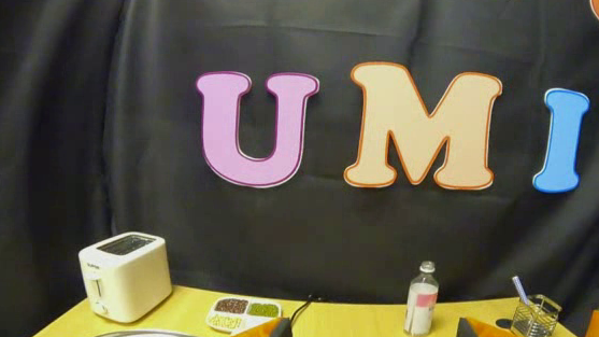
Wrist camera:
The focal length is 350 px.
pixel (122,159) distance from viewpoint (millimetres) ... 838
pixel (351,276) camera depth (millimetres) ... 787
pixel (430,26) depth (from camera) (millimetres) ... 686
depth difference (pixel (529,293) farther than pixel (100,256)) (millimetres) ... 116
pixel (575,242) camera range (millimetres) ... 648
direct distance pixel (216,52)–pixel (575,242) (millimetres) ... 1067
